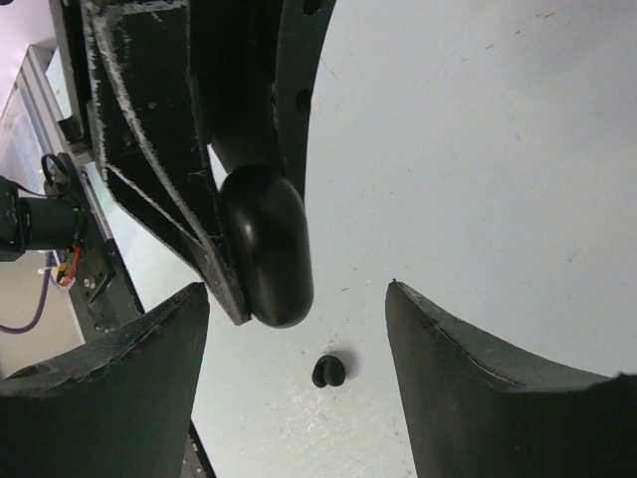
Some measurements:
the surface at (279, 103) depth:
14.1 centimeters.
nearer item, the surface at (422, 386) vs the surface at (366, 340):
The surface at (422, 386).
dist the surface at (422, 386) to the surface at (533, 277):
16.4 centimeters.
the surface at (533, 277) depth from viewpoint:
24.1 centimeters.
